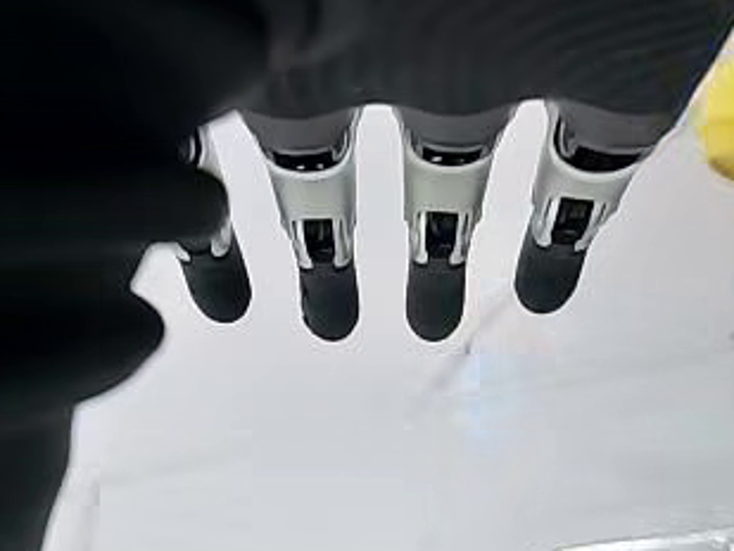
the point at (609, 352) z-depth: 24.5 inches.
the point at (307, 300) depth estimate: 7.7 inches.
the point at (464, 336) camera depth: 25.7 inches.
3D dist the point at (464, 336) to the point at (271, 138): 21.1 inches.
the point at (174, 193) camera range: 2.6 inches.
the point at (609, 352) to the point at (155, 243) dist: 23.6 inches.
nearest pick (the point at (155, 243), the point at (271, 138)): The point at (155, 243).
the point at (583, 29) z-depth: 3.2 inches.
